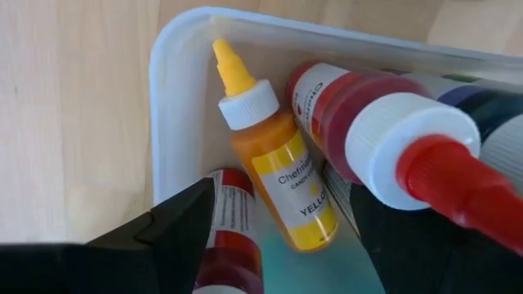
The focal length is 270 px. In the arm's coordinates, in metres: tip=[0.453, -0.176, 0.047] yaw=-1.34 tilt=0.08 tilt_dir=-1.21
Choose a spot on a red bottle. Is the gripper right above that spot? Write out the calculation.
Red bottle: pixel (230, 274)
Where the gripper would land: (279, 171)
Gap right in the image ≈ -0.023 m
Gap up in the image ≈ -0.020 m
Image right, in the arm's axes = (cos(yaw), sin(yaw)) = (cos(-1.34), sin(-1.34)) = (0.229, -0.973)
Image up, in the arm's axes = (-sin(yaw), cos(yaw)) = (0.973, 0.229)
Move = gap right × image right + gap up × image up = -0.023 × (0.229, -0.973) + (-0.020) × (0.973, 0.229) = (-0.025, 0.018) m
New position = tip + move = (0.453, -0.176) + (-0.025, 0.018) = (0.428, -0.158) m
Distance to move = √((-0.025)² + 0.018²) = 0.031 m
Lined up (within 0.02 m)? 0.031 ≥ 0.02, so no
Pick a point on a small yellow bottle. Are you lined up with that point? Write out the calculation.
Small yellow bottle: pixel (267, 144)
Where the gripper would land: (279, 171)
Gap right in the image ≈ -0.006 m
Gap up in the image ≈ 0.014 m
Image right, in the arm's axes = (cos(yaw), sin(yaw)) = (cos(-1.34), sin(-1.34)) = (0.229, -0.973)
Image up, in the arm's axes = (-sin(yaw), cos(yaw)) = (0.973, 0.229)
Move = gap right × image right + gap up × image up = -0.006 × (0.229, -0.973) + 0.014 × (0.973, 0.229) = (0.012, 0.009) m
New position = tip + move = (0.453, -0.176) + (0.012, 0.009) = (0.465, -0.167) m
Distance to move = √(0.012² + 0.009²) = 0.015 m
Lined up (within 0.02 m)? 0.015 < 0.02, so yes
